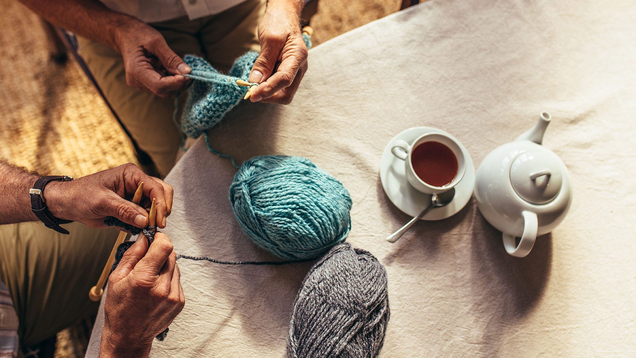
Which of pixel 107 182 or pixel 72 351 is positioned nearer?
pixel 107 182

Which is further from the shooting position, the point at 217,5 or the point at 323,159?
the point at 217,5

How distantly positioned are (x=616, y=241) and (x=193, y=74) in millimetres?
961

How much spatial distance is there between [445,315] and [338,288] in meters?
0.24

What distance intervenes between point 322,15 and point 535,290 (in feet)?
5.09

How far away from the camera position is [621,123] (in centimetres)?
80

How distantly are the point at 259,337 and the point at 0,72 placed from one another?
1.84m

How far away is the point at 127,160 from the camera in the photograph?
151 cm

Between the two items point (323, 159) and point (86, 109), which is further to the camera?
point (86, 109)

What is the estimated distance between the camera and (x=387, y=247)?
713 millimetres

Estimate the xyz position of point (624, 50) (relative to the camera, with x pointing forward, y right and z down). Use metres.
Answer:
(0.84, 0.74, -0.31)

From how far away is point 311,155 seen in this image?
0.76m

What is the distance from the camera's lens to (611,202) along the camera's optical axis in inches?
29.5

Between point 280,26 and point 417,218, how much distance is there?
19.9 inches

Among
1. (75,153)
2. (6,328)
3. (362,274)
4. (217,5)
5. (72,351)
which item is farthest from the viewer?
(75,153)

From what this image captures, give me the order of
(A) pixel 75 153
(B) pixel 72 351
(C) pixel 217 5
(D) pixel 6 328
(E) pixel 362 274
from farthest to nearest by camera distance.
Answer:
(A) pixel 75 153, (B) pixel 72 351, (C) pixel 217 5, (D) pixel 6 328, (E) pixel 362 274

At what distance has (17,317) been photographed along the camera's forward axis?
794mm

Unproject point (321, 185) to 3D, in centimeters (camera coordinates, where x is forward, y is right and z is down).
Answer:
(65, 1, 1)

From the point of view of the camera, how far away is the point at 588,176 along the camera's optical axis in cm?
76

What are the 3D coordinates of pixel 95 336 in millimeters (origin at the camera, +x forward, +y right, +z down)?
(636, -405, 286)

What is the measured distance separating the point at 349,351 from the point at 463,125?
0.54 metres

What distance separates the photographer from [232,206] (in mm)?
683

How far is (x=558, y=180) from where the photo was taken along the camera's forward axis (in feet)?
2.06
